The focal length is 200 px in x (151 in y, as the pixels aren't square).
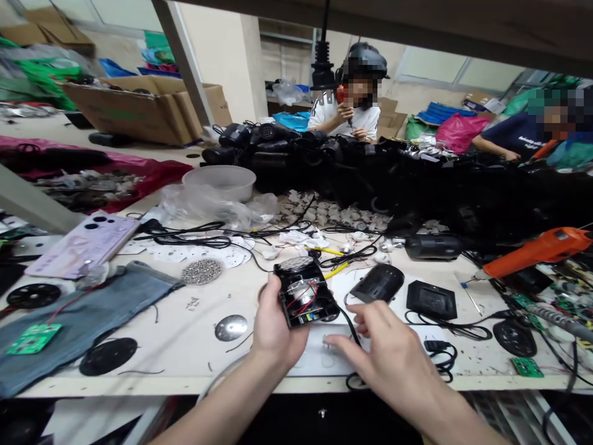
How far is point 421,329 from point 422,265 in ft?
0.638

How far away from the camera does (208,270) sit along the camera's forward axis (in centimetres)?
42.3

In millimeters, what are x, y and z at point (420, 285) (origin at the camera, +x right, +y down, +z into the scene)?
(246, 168, 350)

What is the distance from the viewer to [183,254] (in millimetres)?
456

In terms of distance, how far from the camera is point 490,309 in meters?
0.339

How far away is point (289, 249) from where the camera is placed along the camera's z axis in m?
0.469

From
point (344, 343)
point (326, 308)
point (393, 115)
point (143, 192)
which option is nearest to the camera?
point (344, 343)

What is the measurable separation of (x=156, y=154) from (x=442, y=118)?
2.794 meters

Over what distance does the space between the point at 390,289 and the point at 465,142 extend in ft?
8.494

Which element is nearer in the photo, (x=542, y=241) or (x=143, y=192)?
(x=542, y=241)

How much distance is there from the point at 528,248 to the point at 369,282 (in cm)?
26.6

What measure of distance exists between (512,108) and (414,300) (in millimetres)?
3006

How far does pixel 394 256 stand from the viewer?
0.456m

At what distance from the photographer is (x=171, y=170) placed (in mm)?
651

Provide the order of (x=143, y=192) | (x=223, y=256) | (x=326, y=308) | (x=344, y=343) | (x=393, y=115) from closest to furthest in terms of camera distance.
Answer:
(x=344, y=343)
(x=326, y=308)
(x=223, y=256)
(x=143, y=192)
(x=393, y=115)

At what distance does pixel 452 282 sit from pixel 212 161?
2.754 feet

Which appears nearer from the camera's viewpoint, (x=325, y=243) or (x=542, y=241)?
(x=542, y=241)

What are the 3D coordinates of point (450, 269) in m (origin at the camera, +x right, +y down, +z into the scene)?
(0.378, 0.154, 0.418)

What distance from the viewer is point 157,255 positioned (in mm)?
458

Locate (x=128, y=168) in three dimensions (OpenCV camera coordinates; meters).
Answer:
(-0.538, -0.237, 0.764)

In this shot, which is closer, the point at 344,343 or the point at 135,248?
the point at 344,343

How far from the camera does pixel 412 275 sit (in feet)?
1.361

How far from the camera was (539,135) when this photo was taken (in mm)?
1130
